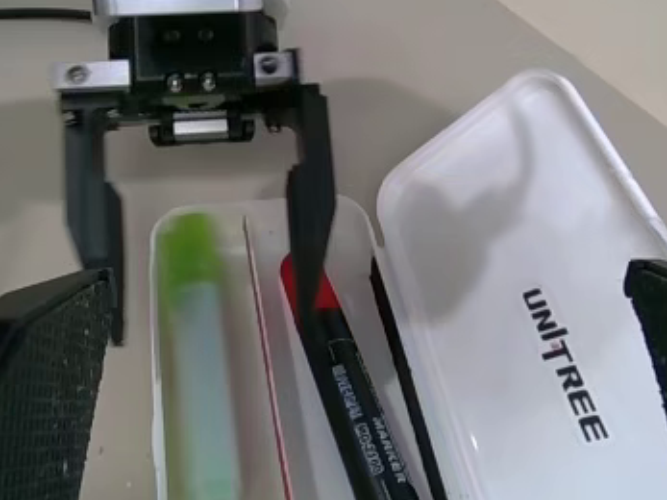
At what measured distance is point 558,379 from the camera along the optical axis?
0.226 metres

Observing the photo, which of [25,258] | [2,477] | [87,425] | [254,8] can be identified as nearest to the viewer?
[2,477]

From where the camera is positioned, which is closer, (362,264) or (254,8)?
(254,8)

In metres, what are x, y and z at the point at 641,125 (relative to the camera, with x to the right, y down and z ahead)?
(0.155, -0.063, 0.385)

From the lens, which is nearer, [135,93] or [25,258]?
[135,93]

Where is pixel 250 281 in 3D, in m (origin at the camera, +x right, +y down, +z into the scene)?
(-0.031, 0.012, 0.285)

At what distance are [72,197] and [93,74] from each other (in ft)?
0.118

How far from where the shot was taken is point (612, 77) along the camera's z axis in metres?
0.411

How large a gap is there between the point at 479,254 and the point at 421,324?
3.2 centimetres

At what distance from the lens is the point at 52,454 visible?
0.262 feet

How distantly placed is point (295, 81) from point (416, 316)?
100 mm

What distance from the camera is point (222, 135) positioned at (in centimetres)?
23.3

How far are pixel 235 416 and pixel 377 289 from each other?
7.4cm

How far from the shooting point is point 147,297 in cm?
28.0

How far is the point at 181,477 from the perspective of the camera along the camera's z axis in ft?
0.764

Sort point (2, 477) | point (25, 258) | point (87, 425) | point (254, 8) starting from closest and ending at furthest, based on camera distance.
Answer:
point (2, 477) < point (87, 425) < point (254, 8) < point (25, 258)

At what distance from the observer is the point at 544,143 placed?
9.88 inches

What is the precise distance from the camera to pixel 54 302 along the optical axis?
8.3 centimetres

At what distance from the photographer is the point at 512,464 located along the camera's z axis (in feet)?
0.750

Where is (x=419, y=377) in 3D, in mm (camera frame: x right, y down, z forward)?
(30, 44, 263)

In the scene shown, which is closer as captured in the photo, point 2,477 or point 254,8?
point 2,477

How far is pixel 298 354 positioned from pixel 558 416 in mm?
90

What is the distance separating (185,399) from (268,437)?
30 millimetres
